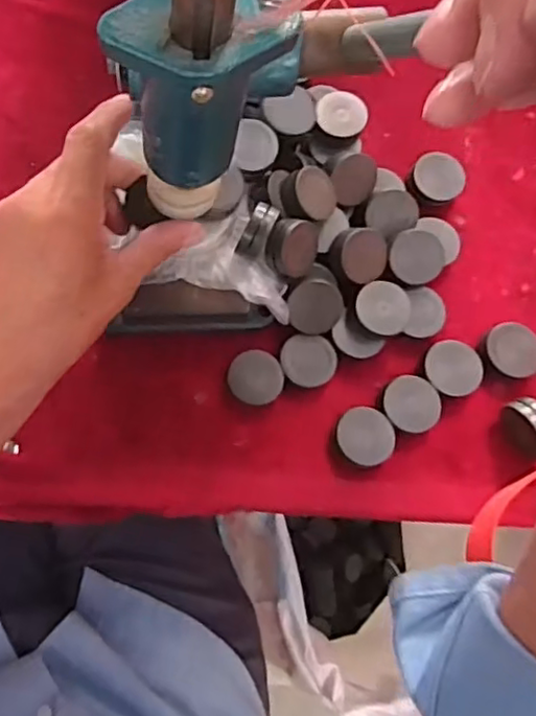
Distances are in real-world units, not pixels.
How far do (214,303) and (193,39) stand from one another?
193 mm

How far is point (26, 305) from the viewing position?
0.291m

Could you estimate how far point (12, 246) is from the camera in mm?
289

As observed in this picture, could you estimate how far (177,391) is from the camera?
0.403 m

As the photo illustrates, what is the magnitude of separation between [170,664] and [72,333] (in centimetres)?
27.0

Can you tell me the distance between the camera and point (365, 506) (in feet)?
1.358

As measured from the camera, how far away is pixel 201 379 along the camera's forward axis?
408 millimetres

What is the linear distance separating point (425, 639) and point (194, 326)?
194 millimetres

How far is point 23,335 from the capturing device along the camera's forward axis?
0.296 m

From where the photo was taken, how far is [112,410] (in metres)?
0.390

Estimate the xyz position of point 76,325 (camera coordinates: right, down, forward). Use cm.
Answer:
(-9.5, -1.7, 30.7)

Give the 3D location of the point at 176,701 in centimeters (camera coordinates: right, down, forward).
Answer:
(-6.8, 22.4, 46.5)

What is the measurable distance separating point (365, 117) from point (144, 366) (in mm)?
204

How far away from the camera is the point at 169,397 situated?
1.318ft

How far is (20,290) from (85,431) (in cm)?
12.2

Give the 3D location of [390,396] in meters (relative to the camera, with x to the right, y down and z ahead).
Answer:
(0.066, 0.018, 0.420)

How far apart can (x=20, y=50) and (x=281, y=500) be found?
352 millimetres

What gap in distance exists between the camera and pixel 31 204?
279 mm
